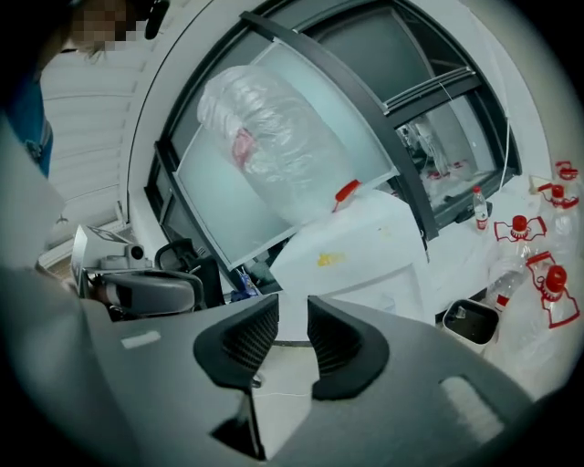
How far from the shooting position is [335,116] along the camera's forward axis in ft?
1.991

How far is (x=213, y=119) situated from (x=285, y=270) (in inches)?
15.51

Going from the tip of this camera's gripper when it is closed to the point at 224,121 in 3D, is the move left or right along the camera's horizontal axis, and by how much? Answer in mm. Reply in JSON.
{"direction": "left", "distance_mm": 144}

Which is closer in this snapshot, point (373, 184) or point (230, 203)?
point (373, 184)

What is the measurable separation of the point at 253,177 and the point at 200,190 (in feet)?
3.862

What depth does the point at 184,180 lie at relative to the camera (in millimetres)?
1155

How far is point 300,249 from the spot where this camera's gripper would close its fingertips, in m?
0.161

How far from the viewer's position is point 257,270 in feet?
4.437

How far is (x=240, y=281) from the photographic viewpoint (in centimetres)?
133.7

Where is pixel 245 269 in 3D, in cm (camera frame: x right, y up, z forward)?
(-49.4, -39.9, 135.2)

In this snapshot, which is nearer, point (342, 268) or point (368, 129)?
point (342, 268)

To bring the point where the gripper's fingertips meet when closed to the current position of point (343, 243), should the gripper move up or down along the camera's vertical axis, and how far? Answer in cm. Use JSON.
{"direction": "up", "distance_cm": 3.2}

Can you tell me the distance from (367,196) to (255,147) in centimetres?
26.0

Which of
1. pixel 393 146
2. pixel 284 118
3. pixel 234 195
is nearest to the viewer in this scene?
pixel 284 118

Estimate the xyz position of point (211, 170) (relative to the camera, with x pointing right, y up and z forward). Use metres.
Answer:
(-0.677, 0.505, 0.993)

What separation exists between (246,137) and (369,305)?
43.1cm

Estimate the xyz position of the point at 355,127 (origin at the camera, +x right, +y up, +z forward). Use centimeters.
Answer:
(33.2, 55.2, 59.5)

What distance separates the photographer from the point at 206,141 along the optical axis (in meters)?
0.912

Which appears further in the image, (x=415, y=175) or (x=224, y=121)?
(x=415, y=175)

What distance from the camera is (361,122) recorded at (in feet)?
1.880

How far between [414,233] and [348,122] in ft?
2.395

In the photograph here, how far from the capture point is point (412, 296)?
211mm

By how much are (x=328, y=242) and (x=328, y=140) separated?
192mm

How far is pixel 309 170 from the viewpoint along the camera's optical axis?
23.1 cm

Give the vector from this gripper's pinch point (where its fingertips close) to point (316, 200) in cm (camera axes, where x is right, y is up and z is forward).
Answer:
(5.0, 11.0, 14.4)

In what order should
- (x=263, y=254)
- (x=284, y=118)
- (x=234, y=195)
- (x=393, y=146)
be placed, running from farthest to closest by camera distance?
(x=263, y=254)
(x=234, y=195)
(x=393, y=146)
(x=284, y=118)

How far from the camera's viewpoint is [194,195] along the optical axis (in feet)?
3.842
